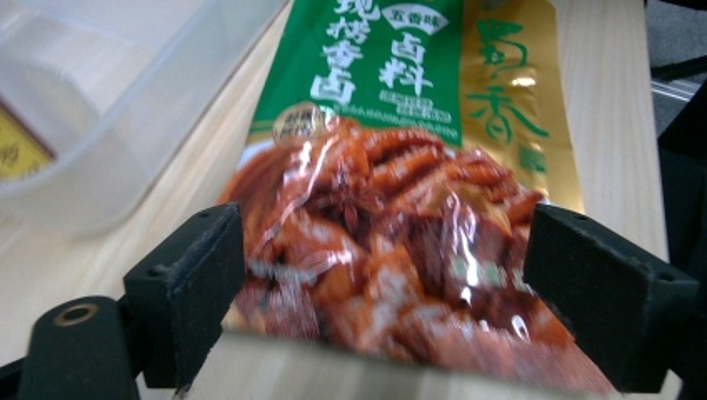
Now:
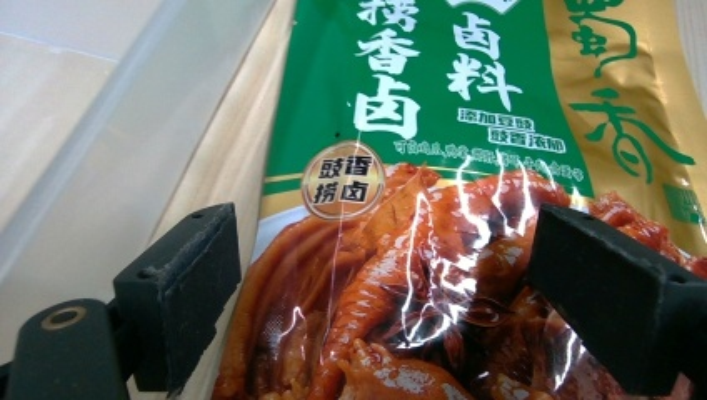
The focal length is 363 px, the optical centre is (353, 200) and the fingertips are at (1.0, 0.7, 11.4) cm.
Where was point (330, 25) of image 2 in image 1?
[308, 36]
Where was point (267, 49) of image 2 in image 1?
[265, 49]
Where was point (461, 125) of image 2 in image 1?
[380, 100]
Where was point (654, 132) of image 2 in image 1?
[523, 115]
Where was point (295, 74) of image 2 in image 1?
[279, 63]
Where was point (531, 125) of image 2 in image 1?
[429, 104]
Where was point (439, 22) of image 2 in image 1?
[383, 38]
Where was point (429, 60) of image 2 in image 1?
[369, 61]
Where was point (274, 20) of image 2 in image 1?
[272, 32]
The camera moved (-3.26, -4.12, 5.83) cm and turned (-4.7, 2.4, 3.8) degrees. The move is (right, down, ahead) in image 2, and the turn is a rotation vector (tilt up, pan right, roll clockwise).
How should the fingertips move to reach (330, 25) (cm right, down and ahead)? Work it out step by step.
Same point in image 1: (308, 36)
Lens distortion: small
Without the rotation = (308, 36) rotated by (4.7, -2.4, -3.8) degrees = (278, 1)
Parallax in x = 278 − 330 = -52 px
Pixels from centre = 278 − 353 = -75 px
Depth = (focal length × move right − pixels from centre × move ahead) ÷ parallax = (363 × (-3.26) − (-75) × 5.83) ÷ (-52) = (-1183.38 − (-437.25)) ÷ (-52) = -746.13 ÷ (-52) = 14.3 cm
Right of the camera = (x − centre x) × depth ÷ focal length = (330 − 353) × 14.3 ÷ 363 = -0.9 cm
Down from the camera = (y − centre y) × depth ÷ focal length = (25 − 200) × 14.3 ÷ 363 = -6.9 cm
Offset = (right, down, depth) − fingertips = (-0.9, -6.9, 14.3) − (1.0, 0.7, 11.4) = (-1.9, -7.6, 2.9) cm
Between the fingers? no
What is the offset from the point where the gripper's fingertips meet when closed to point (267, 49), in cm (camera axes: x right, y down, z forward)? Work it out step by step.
Same point in image 1: (265, 49)
Lens distortion: small
Without the rotation = (265, 49) rotated by (4.7, -2.4, -3.8) degrees = (234, 18)
Parallax in x = 234 − 267 = -33 px
Pixels from centre = 234 − 353 = -119 px
Depth = (focal length × move right − pixels from centre × move ahead) ÷ parallax = (363 × (-3.26) − (-119) × 5.83) ÷ (-33) = (-1183.38 − (-693.77)) ÷ (-33) = -489.61 ÷ (-33) = 14.8 cm
Right of the camera = (x − centre x) × depth ÷ focal length = (267 − 353) × 14.8 ÷ 363 = -3.5 cm
Down from the camera = (y − centre y) × depth ÷ focal length = (49 − 200) × 14.8 ÷ 363 = -6.2 cm
Offset = (right, down, depth) − fingertips = (-3.5, -6.2, 14.8) − (1.0, 0.7, 11.4) = (-4.5, -6.9, 3.4) cm
Between the fingers? no
